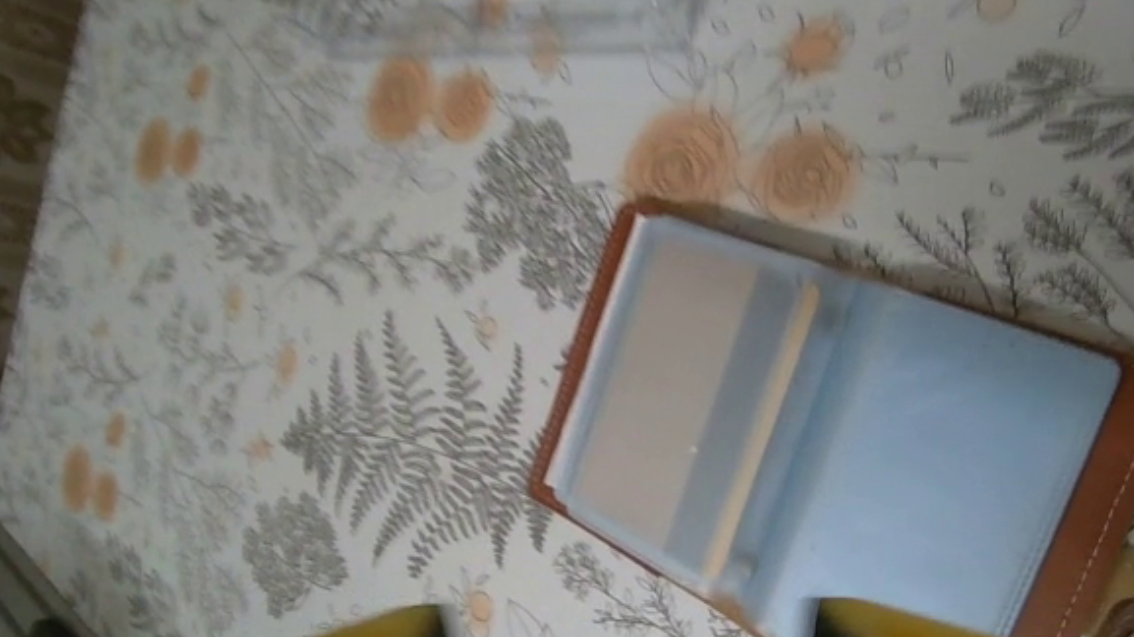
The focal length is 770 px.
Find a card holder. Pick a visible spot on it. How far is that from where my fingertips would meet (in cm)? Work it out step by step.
Where the fingertips would meet: pixel (632, 636), depth ≈ 9.3 cm
Card holder: pixel (781, 427), depth ≈ 20.6 cm
Ahead = object depth - fingertip depth = 20.6 - 9.3 = 11.3 cm
Right of the fingertips ≈ 4.1 cm
Down from the fingertips ≈ -1.3 cm
Total distance = sqrt(ahead^2 + right^2 + down^2) = sqrt(11.3^2 + 4.1^2 + (-1.3)^2) = 12.1 cm
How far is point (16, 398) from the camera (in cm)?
52.1
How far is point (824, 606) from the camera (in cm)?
8.9
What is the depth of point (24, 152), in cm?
56.4
